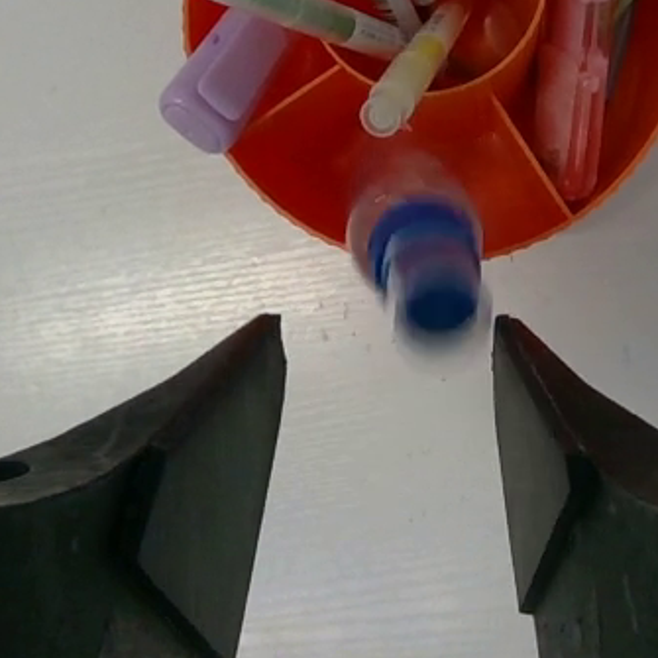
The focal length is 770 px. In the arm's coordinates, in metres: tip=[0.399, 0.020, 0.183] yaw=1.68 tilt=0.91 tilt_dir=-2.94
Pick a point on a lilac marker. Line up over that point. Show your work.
Lilac marker: at (209, 103)
Going straight down, the gripper lands at: (454, 297)
Offset right in the picture ≈ -0.057 m
Offset up in the picture ≈ 0.057 m
Picture right, in the arm's axes = (cos(yaw), sin(yaw)) = (cos(1.68), sin(1.68)) = (-0.109, 0.994)
Picture up, in the arm's axes = (-sin(yaw), cos(yaw)) = (-0.994, -0.109)
Move = offset right × picture right + offset up × picture up = -0.057 × (-0.109, 0.994) + 0.057 × (-0.994, -0.109) = (-0.050, -0.063) m
Goal = tip + move = (0.399, 0.020) + (-0.050, -0.063) = (0.349, -0.043) m
Length of the move = √((-0.050)² + (-0.063)²) = 0.080 m
Already lined up (within 0.02 m)? 0.080 ≥ 0.02, so no
